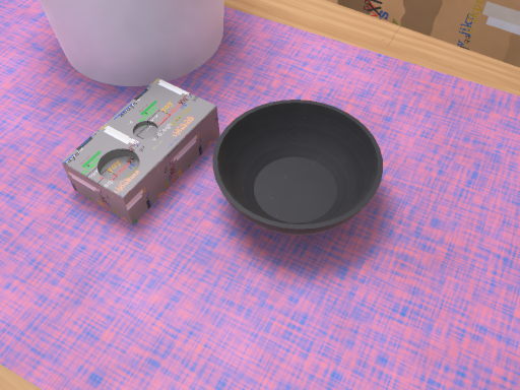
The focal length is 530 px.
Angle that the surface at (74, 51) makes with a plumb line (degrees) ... 5 deg
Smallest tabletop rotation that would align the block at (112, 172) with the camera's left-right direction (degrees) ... 56 deg
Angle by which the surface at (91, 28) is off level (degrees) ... 87 deg
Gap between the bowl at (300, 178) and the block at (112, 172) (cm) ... 2cm
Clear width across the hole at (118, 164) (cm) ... 3cm
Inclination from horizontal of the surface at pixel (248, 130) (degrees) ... 66 deg
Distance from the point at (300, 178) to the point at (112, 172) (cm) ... 12cm
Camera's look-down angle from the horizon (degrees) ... 53 deg
